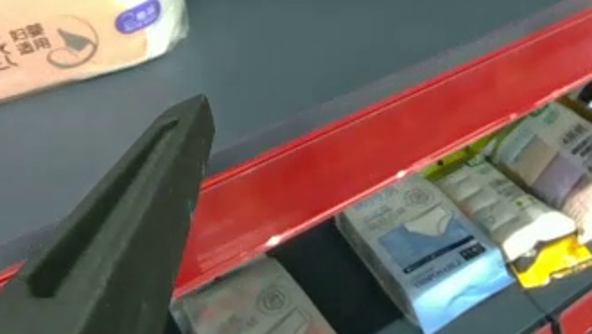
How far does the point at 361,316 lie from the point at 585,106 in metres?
0.397

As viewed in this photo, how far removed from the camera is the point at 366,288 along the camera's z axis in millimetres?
680

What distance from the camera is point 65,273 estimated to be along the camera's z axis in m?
0.094

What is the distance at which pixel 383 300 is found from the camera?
2.182 feet

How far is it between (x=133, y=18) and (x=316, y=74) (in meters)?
0.092

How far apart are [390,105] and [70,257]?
203 millimetres

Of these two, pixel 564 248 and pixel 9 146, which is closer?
pixel 9 146

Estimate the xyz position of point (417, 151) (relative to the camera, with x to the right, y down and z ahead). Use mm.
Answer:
(60, -8, 288)

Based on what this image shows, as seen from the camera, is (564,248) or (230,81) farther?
(564,248)

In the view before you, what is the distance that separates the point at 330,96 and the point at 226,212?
0.069 m

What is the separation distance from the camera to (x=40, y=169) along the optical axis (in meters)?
0.269

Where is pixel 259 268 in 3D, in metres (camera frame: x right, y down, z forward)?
(-0.039, 0.115, 0.695)

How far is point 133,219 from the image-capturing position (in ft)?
0.328

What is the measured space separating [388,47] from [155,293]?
217 millimetres

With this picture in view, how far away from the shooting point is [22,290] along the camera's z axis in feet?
0.288

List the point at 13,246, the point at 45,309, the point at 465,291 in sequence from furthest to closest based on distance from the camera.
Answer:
the point at 465,291 > the point at 13,246 > the point at 45,309

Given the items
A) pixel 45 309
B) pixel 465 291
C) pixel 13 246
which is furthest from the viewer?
pixel 465 291

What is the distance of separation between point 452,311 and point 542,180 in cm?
20.9

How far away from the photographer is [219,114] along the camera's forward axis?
0.276 meters

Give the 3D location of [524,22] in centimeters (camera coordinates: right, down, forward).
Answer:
(12.1, -7.7, 29.6)

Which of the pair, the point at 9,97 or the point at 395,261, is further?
the point at 395,261

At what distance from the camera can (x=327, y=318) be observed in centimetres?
66.3

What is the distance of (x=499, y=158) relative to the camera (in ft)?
2.491
